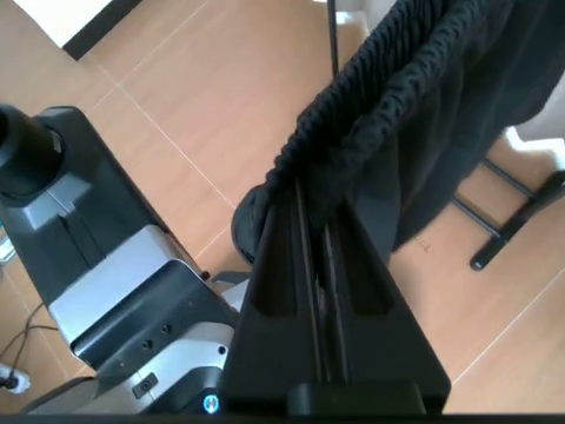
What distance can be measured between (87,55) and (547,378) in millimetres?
2095

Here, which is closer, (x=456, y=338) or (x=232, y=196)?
(x=456, y=338)

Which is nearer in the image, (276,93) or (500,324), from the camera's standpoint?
(500,324)

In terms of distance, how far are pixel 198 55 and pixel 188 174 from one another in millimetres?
524

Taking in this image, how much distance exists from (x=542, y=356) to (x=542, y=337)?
0.168 ft

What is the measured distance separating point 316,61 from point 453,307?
1004mm

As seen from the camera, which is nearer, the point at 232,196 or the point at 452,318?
the point at 452,318

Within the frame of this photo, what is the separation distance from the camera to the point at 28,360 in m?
1.428

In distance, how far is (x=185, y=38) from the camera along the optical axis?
5.383ft

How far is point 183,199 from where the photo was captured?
1.444 metres

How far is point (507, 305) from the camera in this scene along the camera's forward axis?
44.64 inches

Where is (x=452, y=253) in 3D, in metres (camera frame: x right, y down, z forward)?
(0.531, 0.130, 1.204)

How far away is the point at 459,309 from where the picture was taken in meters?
1.158

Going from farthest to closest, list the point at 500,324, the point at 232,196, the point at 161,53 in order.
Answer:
the point at 161,53 > the point at 232,196 > the point at 500,324

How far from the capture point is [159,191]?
1472 mm

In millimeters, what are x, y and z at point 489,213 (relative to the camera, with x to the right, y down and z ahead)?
(650, 6, 1213)

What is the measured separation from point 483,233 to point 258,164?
30.81 inches

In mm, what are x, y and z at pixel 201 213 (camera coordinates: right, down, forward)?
(-291, 7, 1414)

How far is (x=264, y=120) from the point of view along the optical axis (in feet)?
4.803

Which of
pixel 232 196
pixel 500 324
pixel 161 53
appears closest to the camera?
pixel 500 324

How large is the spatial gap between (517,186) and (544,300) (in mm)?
351

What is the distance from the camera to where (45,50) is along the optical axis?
1800 mm

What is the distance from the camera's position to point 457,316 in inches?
45.45
